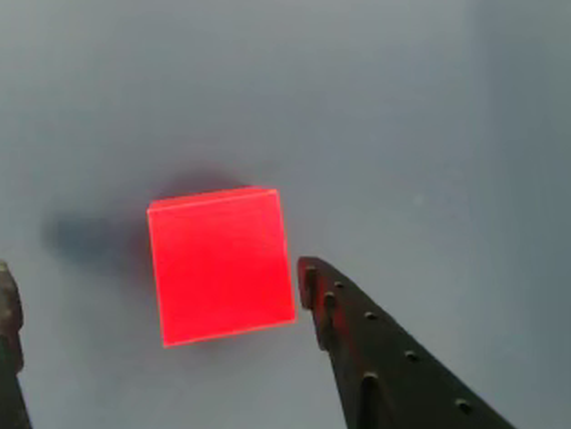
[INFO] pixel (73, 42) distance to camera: 0.14 meters
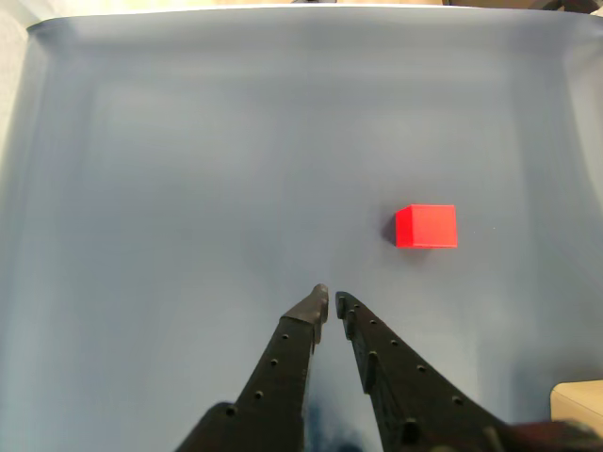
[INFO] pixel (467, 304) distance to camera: 0.22 meters
